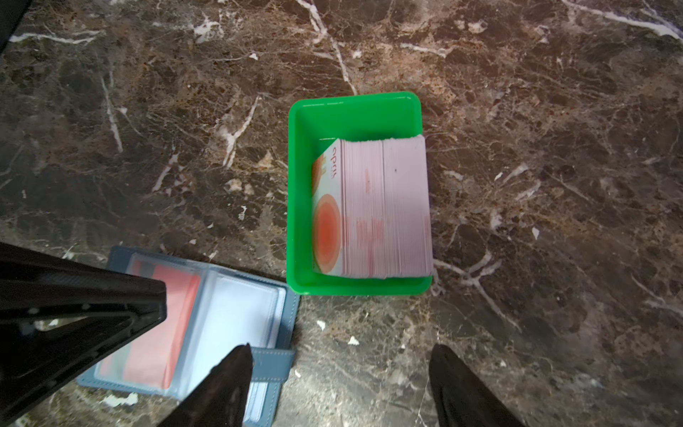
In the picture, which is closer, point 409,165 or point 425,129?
point 409,165

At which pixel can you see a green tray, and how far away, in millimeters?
(355, 114), 185 millimeters

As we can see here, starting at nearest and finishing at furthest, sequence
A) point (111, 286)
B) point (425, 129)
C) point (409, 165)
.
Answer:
1. point (111, 286)
2. point (409, 165)
3. point (425, 129)

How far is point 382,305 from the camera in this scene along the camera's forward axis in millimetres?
193

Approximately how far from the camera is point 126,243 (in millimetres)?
221

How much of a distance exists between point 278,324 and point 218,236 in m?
0.090

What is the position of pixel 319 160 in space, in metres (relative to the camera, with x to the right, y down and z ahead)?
(-0.014, -0.042, 0.184)

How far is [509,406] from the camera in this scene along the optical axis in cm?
17.5

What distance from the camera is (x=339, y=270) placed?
0.154 metres

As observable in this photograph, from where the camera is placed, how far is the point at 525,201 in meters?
0.194

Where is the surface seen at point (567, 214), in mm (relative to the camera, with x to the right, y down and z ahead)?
(183, -4, 190)

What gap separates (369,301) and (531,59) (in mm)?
241

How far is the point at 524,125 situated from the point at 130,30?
39.9 cm

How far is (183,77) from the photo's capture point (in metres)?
0.241

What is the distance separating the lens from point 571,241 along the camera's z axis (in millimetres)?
187

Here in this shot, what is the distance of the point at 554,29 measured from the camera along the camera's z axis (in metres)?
0.211

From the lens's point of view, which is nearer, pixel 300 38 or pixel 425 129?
pixel 425 129

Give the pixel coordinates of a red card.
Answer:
[173, 314]

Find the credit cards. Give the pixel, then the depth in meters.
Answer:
(384, 207), 0.157 meters

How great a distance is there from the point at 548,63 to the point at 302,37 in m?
0.222
